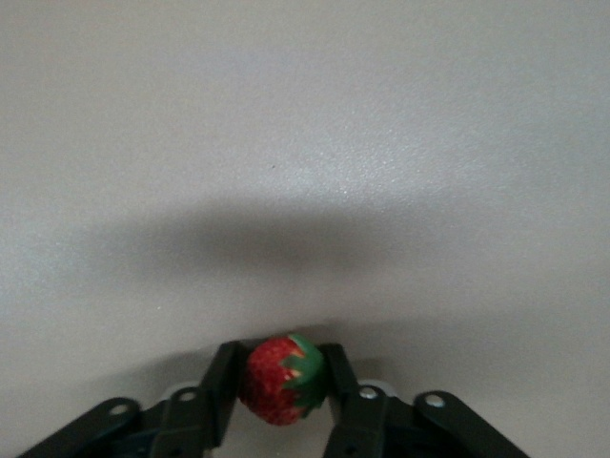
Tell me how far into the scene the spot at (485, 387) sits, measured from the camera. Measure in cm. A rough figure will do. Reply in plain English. Judging by eye, the spot at (485, 387) is 15 centimeters from the camera.
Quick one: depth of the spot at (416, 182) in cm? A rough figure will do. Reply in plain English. Relative to the camera, the spot at (416, 182) sits at a depth of 15 centimeters.
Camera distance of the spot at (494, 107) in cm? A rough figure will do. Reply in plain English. From where the picture was taken, the spot at (494, 107) is about 15 centimeters away.
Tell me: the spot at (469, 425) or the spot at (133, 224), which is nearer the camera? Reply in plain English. Measured from the camera, the closer of the spot at (469, 425) and the spot at (133, 224) is the spot at (469, 425).
